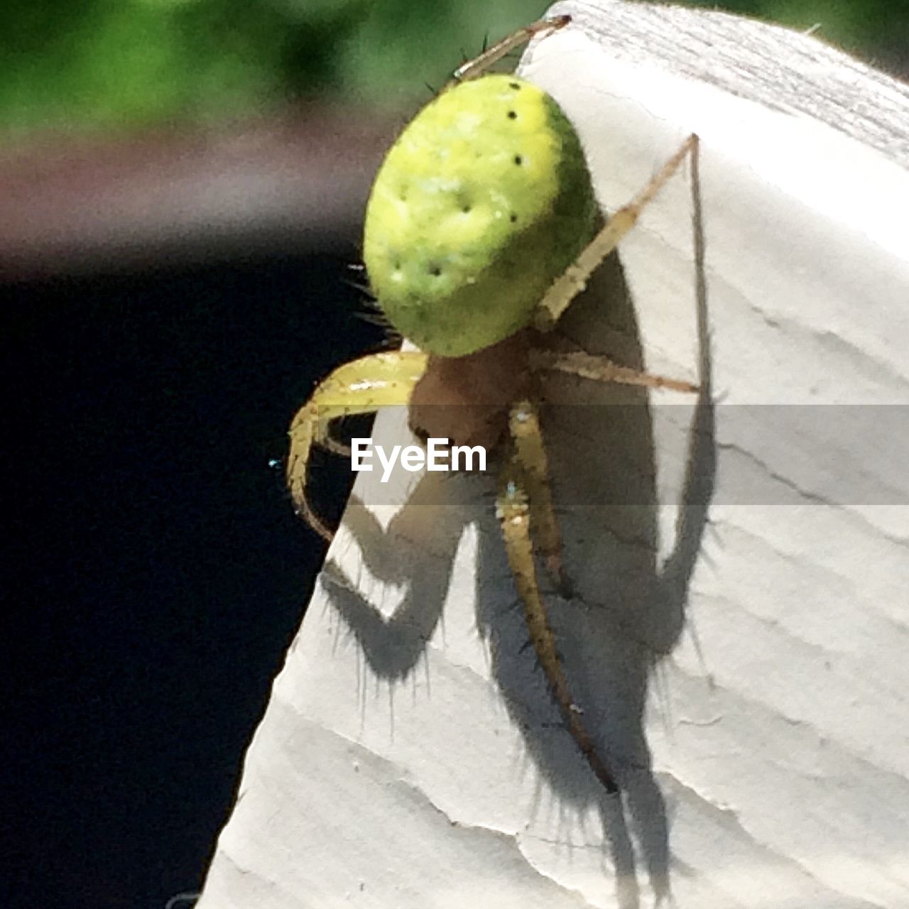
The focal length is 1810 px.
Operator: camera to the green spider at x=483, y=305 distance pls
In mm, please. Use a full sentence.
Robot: The range from the camera to the green spider at x=483, y=305 is 29 millimeters.
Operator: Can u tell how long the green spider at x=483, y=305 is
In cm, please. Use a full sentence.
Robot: Physically, the green spider at x=483, y=305 is about 1.2 centimeters in length.
